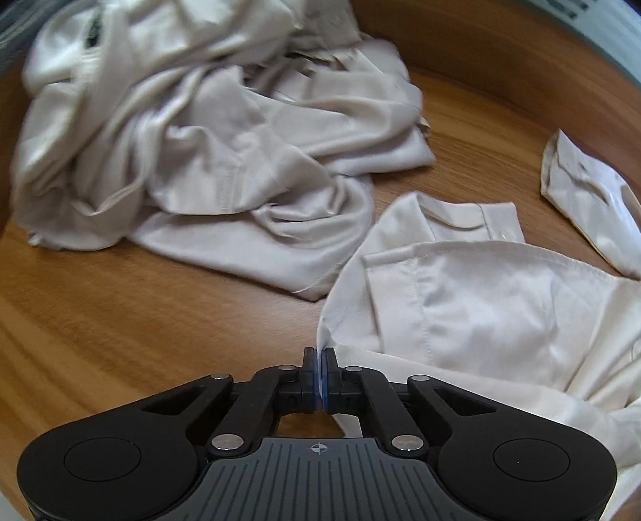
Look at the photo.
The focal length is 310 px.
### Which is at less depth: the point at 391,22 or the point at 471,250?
It looks like the point at 471,250 is nearer.

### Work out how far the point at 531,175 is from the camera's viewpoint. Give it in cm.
About 20.7 cm from the camera.

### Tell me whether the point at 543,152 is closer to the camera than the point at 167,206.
no

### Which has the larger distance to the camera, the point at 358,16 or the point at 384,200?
The point at 358,16 is further away.

